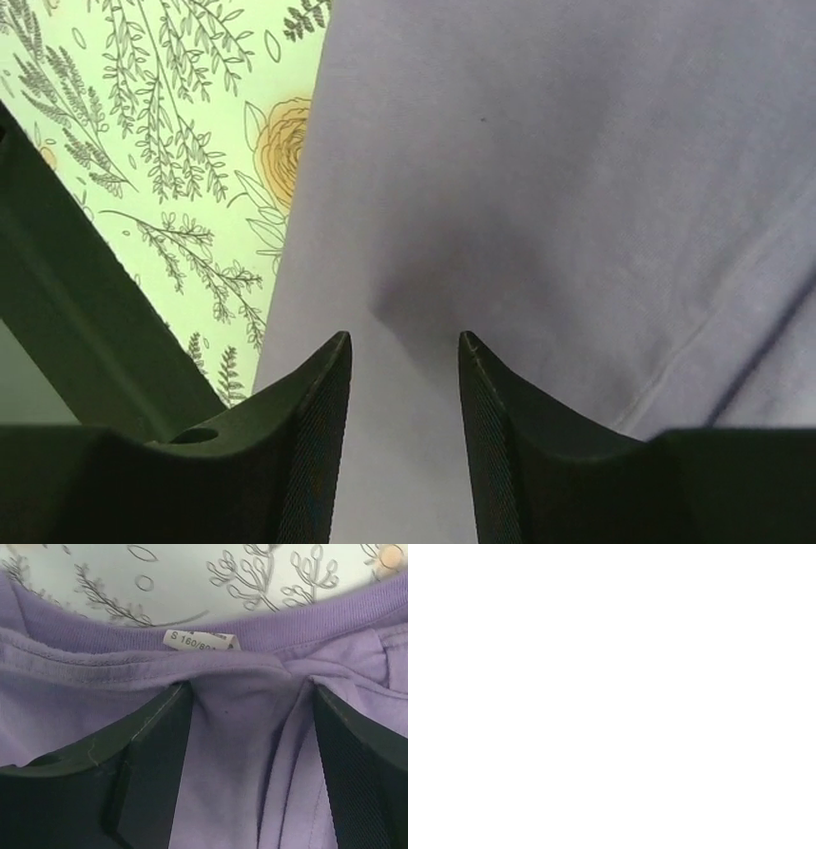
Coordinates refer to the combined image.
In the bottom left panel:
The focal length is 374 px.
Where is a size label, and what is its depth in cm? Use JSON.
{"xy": [202, 641], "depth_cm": 14.8}
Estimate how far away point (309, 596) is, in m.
0.155
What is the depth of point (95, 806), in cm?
6.3
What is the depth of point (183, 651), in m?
0.144
